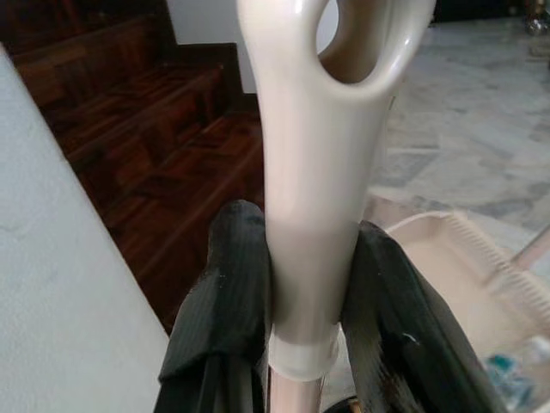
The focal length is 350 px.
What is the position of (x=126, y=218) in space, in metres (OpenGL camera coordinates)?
(-0.354, -0.033, -0.811)

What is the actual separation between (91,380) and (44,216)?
0.471ft

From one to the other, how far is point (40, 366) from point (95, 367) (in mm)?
48

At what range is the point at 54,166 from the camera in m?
0.231

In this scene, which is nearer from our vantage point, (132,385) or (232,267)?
(232,267)

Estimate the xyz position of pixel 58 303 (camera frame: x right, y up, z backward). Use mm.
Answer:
(-155, -70, -244)

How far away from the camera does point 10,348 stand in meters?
0.221

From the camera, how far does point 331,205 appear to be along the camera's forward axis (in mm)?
67

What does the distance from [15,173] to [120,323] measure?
151 millimetres

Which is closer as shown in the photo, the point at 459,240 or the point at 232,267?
the point at 232,267

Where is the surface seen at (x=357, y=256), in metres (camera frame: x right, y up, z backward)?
(0.018, -0.012, -0.081)

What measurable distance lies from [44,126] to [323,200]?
236 mm

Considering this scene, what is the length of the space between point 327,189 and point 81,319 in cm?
26.8

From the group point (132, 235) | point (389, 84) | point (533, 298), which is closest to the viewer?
point (389, 84)

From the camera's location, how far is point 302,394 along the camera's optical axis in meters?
0.110

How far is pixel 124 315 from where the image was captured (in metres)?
0.298

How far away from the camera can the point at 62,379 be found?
10.07 inches

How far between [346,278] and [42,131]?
23.2 cm

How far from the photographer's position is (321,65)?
5.9 centimetres

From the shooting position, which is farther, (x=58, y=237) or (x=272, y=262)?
(x=58, y=237)

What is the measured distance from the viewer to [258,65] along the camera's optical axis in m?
0.061

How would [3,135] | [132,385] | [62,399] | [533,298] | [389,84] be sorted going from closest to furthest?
[389,84], [3,135], [62,399], [132,385], [533,298]

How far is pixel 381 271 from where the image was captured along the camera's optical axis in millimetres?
69
